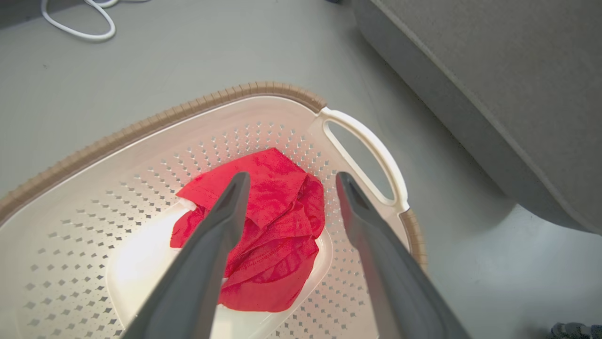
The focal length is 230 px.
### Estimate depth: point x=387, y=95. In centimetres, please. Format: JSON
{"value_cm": 43.6}

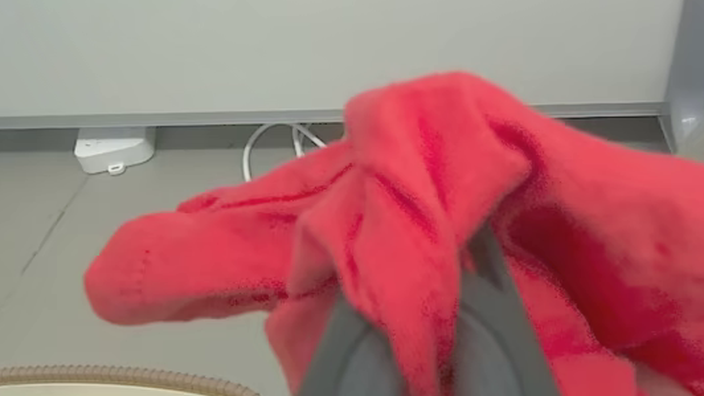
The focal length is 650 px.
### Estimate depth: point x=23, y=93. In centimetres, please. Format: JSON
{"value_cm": 83.8}

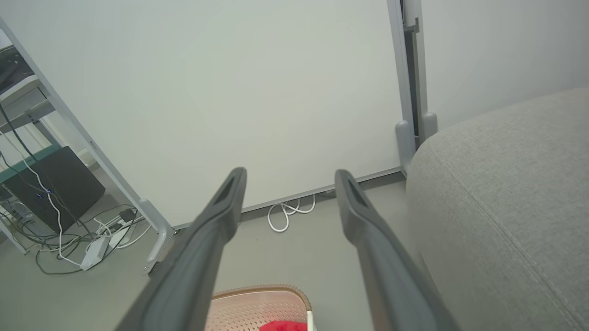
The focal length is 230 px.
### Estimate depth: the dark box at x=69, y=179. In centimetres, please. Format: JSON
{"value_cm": 153.3}

